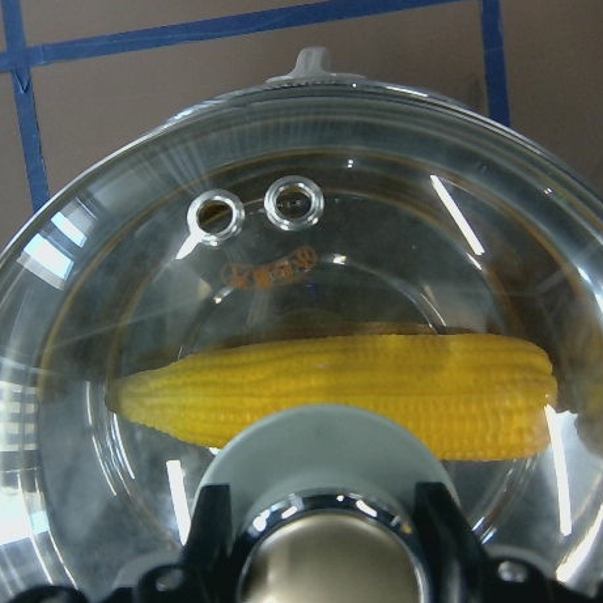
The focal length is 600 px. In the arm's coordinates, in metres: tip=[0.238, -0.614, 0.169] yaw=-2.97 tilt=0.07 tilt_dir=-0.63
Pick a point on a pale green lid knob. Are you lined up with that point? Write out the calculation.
Pale green lid knob: at (313, 457)
Spot straight below the gripper: (322, 516)
Gap right in the image ≈ -0.002 m
Gap up in the image ≈ 0.021 m
Image right, in the arm's axes = (cos(yaw), sin(yaw)) = (cos(-2.97), sin(-2.97)) = (-0.985, -0.171)
Image up, in the arm's axes = (-sin(yaw), cos(yaw)) = (0.171, -0.985)
Move = gap right · image right + gap up · image up = -0.002 · (-0.985, -0.171) + 0.021 · (0.171, -0.985) = (0.006, -0.020) m
Goal = tip + move = (0.238, -0.614) + (0.006, -0.020) = (0.244, -0.634) m
Distance to move = √(0.006² + (-0.020)²) = 0.021 m
Lined up (within 0.02 m)? 0.021 ≥ 0.02, so no
